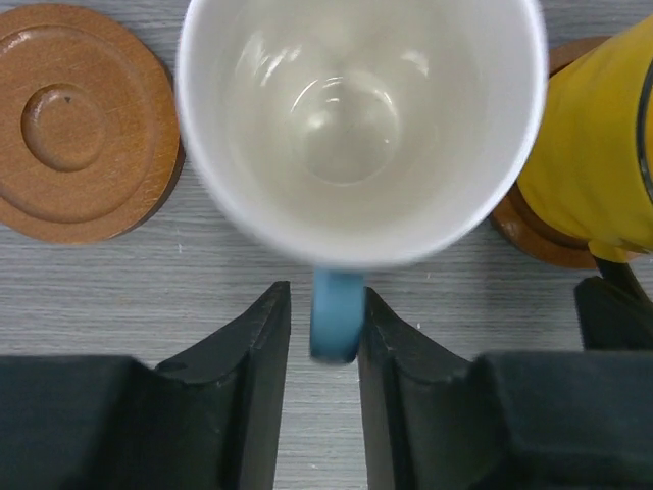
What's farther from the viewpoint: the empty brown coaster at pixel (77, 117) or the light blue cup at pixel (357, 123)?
empty brown coaster
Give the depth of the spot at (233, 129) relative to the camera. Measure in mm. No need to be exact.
99
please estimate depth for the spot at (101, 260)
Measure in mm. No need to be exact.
203
